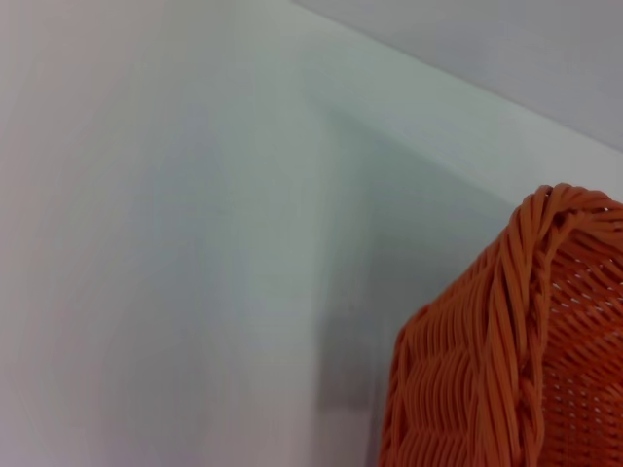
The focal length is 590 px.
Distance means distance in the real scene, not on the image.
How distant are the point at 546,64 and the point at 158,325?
318 mm

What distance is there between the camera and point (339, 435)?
0.25m

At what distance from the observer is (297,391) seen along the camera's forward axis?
0.825 ft

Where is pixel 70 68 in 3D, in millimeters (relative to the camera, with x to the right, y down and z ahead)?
(-99, -71, 254)

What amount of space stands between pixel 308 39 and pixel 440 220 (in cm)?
12.9

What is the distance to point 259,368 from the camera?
246mm

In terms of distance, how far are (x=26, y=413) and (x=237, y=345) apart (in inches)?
3.16

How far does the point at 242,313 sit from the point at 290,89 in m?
0.13

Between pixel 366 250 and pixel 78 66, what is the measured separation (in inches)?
6.23

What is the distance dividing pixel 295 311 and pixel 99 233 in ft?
0.29

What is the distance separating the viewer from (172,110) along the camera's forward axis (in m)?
0.27

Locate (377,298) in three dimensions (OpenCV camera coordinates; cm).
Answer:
(3.6, 3.1, 29.4)

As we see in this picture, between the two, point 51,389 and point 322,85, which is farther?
point 322,85

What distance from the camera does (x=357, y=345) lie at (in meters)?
0.28

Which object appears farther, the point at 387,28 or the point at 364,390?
the point at 387,28

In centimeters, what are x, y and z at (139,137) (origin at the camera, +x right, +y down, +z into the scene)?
(-7.2, -4.3, 25.8)

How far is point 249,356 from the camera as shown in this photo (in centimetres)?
24.6

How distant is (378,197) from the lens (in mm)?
323

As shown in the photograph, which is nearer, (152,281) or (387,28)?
(152,281)

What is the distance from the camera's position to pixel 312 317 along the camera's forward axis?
0.27m

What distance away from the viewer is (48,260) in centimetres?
22.0
